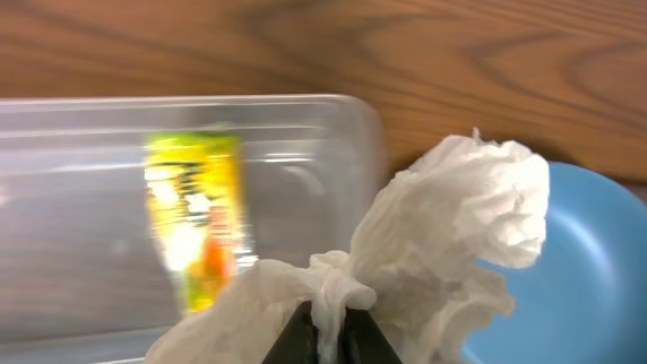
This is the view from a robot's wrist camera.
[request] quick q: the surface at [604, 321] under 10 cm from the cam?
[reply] no
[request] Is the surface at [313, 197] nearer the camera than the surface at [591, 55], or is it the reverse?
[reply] the surface at [313, 197]
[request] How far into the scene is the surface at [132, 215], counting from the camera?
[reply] 26.2 cm
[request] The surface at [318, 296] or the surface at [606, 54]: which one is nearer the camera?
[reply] the surface at [318, 296]
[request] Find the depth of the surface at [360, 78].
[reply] 30.7 cm
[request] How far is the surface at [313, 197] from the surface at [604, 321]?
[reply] 24.7 cm
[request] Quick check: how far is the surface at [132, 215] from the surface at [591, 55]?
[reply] 41.7 cm
